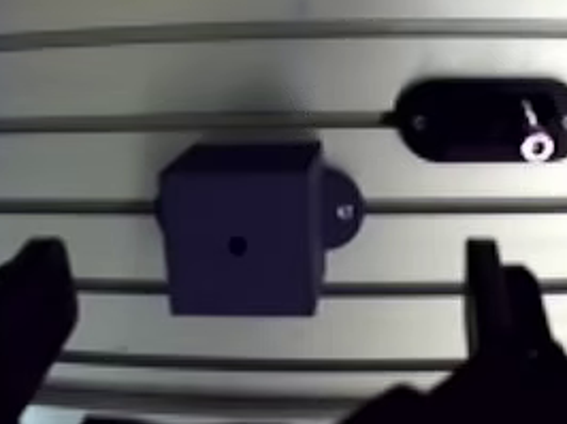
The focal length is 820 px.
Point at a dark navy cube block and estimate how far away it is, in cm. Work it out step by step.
Pixel: (241, 190)
Endpoints: (241, 145), (241, 314)
Size in the image = 314 - 145 = 169 px
Real size ≈ 8.7 cm
Depth = focal length × real size / size in the image = 820 × 8.7 / 169 = 42.2 cm
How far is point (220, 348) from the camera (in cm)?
48.0
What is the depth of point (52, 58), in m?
0.439
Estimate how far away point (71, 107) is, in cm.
44.6
